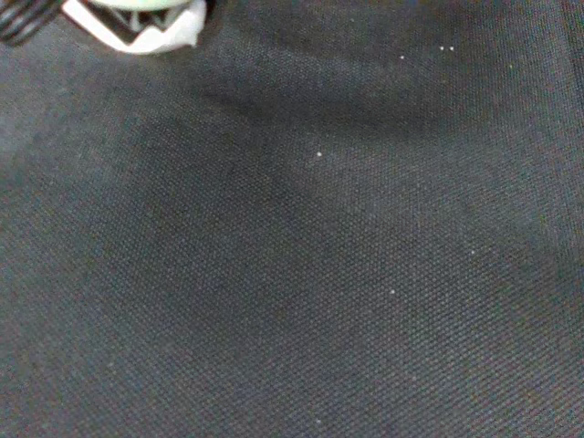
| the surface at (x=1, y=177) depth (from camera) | 11.6 centimeters |
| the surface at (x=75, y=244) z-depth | 10.8 centimeters |
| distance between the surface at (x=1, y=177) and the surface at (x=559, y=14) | 13.9 centimeters |
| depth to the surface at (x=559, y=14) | 14.4 centimeters |
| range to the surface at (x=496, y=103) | 12.9 centimeters |
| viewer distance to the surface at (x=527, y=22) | 14.3 centimeters |
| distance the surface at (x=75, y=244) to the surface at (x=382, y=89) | 7.5 centimeters |
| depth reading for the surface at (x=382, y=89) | 13.0 centimeters |
